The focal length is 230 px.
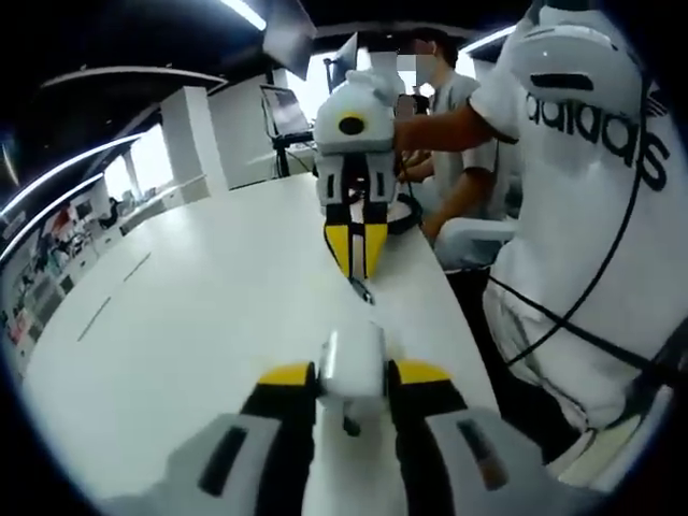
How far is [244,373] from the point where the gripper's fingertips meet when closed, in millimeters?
87

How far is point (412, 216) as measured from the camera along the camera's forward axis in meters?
0.302

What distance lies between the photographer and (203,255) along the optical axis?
327mm

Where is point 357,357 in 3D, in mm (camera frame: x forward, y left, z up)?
(101, -4, -48)

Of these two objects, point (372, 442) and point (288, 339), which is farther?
point (288, 339)

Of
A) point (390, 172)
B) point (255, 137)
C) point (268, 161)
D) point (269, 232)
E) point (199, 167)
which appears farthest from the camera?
point (255, 137)

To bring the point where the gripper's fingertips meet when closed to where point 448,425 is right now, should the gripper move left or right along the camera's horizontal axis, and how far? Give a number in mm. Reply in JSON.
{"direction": "right", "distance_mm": 32}

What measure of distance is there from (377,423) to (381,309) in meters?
0.096

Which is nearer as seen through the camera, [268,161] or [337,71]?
[337,71]

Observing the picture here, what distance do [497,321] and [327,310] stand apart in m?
0.252

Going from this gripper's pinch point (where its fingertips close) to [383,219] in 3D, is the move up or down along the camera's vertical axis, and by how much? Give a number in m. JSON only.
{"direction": "up", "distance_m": 0.085}

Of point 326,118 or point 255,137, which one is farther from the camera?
point 255,137

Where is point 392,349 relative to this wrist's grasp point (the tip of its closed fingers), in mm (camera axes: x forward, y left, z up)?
(24, -34, -15)

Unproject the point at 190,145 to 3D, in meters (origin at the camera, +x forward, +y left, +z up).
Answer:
(3.022, 2.881, 2.028)

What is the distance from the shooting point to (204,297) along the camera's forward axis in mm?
229

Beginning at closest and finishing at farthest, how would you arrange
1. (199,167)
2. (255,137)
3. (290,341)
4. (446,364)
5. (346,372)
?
(346,372)
(446,364)
(290,341)
(199,167)
(255,137)

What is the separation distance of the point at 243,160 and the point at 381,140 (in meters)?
5.226

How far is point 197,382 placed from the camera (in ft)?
0.436

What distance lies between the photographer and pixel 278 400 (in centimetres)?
6.9

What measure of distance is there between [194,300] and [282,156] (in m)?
0.856

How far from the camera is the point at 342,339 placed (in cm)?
11.1

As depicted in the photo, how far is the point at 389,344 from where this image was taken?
153 mm

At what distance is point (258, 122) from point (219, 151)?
1159mm

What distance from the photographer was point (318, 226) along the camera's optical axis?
342 millimetres

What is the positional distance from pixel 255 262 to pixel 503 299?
355 millimetres

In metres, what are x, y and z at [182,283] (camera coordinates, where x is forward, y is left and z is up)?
(0.263, 0.242, -0.039)

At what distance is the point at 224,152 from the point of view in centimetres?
422.2
